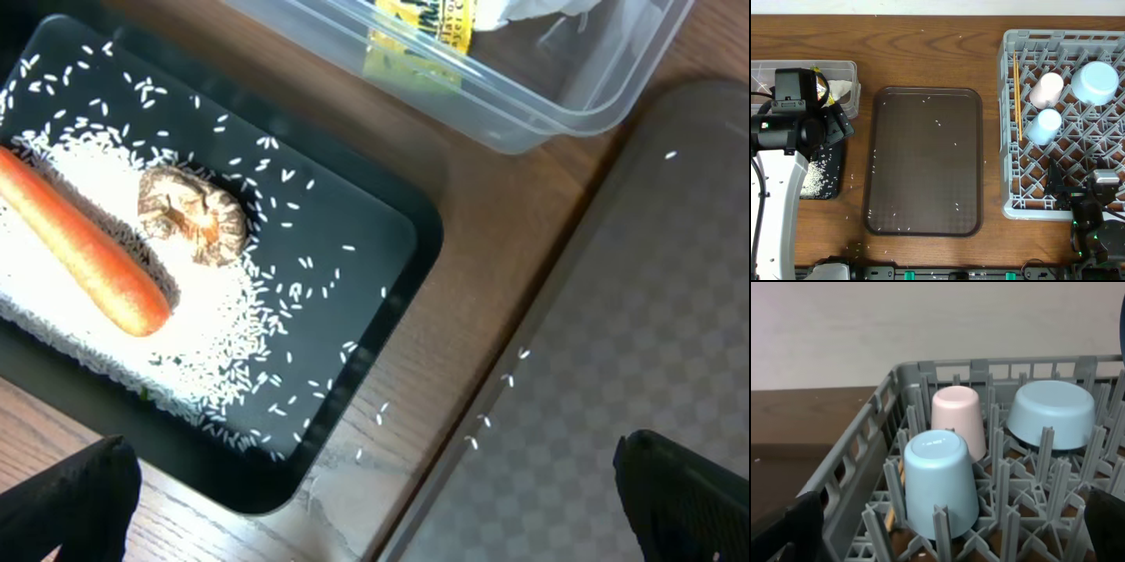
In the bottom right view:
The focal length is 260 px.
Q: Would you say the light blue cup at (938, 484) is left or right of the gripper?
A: left
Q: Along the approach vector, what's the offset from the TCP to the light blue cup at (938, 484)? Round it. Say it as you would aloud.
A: ten centimetres
